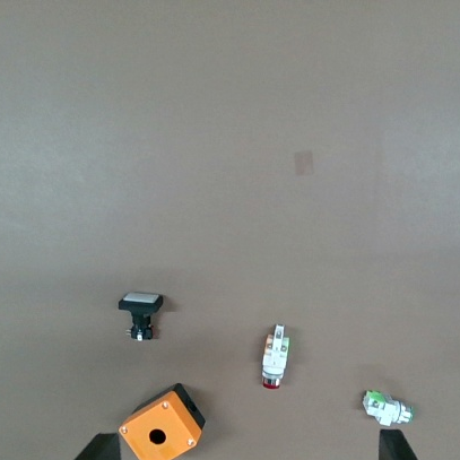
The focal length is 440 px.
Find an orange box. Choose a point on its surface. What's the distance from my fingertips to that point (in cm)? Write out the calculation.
Where the fingertips would meet: pixel (252, 441), depth ≈ 16.4 cm
Orange box: pixel (162, 428), depth ≈ 55.6 cm
Forward = object depth - fingertip depth = 55.6 - 16.4 = 39.2 cm
Right of the fingertips ≈ -14.0 cm
Down from the fingertips ≈ 13.2 cm
Total distance = sqrt(forward^2 + right^2 + down^2) = sqrt(39.2^2 + (-14.0)^2 + 13.2^2) = 43.7 cm
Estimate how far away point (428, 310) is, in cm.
58.9
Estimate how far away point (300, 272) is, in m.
0.586
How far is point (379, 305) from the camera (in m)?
0.589
